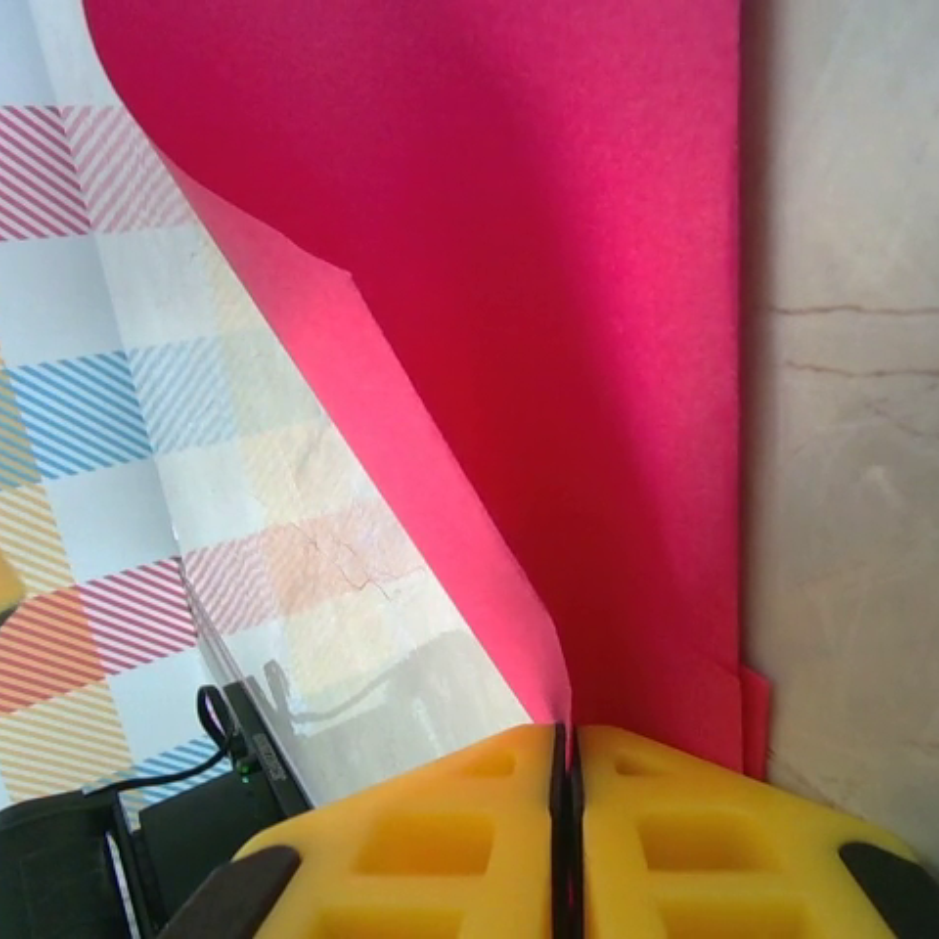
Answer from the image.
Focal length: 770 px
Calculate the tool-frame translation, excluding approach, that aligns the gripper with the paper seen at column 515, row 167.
0.5 cm to the left, 6.6 cm up
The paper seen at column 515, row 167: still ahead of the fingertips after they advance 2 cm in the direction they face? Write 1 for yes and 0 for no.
0
